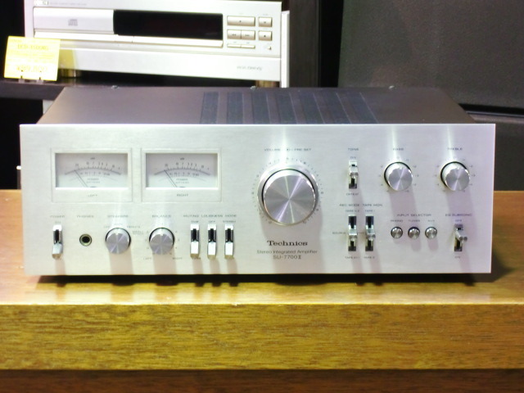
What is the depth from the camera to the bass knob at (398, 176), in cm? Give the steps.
Edge pixels: (398, 162), (398, 191)
Real span parallel to the image plane ≈ 2.8 cm
Span in the image = 191 - 162 = 29 px
Focal length ≈ 1690 px
Distance from the camera = focal length × real span / span in the image = 1690 × 2.8 / 29 = 163.2 cm
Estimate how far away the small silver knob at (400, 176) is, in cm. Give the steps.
Edge pixels: (398, 162), (398, 191)
Real span parallel to the image plane ≈ 2.8 cm
Span in the image = 191 - 162 = 29 px
Distance from the camera = focal length × real span / span in the image = 1690 × 2.8 / 29 = 163.2 cm
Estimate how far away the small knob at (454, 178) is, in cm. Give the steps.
Edge pixels: (454, 161), (454, 191)
Real span parallel to the image plane ≈ 2.7 cm
Span in the image = 191 - 161 = 30 px
Distance from the camera = focal length × real span / span in the image = 1690 × 2.7 / 30 = 152.1 cm
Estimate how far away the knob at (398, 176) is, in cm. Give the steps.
Edge pixels: (398, 162), (398, 191)
Real span parallel to the image plane ≈ 2.8 cm
Span in the image = 191 - 162 = 29 px
Distance from the camera = focal length × real span / span in the image = 1690 × 2.8 / 29 = 163.2 cm
